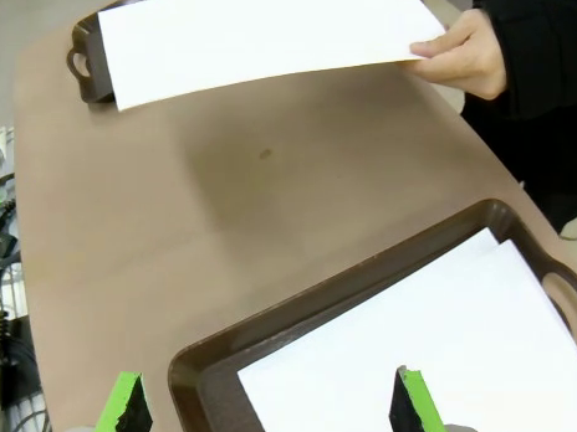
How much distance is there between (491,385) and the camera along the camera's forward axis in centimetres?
36.8

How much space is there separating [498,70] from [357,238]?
22.5cm

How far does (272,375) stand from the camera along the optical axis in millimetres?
406

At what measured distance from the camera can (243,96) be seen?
60.4 cm

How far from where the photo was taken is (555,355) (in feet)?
1.209

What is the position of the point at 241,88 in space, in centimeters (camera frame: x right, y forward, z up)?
(-6.4, 61.3, 18.0)

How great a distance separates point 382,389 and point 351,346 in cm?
5.0

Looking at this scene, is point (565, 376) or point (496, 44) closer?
point (496, 44)

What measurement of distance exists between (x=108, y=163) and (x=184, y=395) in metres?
0.347

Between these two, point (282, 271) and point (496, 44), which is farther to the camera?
point (282, 271)

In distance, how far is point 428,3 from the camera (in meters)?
2.020

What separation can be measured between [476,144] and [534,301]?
0.202 m

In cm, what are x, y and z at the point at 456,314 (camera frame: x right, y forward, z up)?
(16.4, 40.8, -9.4)

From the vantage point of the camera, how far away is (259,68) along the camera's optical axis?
0.351 meters

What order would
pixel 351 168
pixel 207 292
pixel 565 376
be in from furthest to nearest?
pixel 351 168 → pixel 207 292 → pixel 565 376

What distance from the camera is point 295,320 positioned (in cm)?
42.7

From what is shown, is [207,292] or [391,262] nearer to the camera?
[391,262]

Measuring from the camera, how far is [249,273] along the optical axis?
47.0cm

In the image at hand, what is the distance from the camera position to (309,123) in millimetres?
561

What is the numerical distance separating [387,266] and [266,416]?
185 millimetres

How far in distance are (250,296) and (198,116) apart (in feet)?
0.906

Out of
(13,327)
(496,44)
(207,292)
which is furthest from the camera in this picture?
(13,327)

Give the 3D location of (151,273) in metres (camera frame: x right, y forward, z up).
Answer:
(-0.155, 0.489, -0.065)
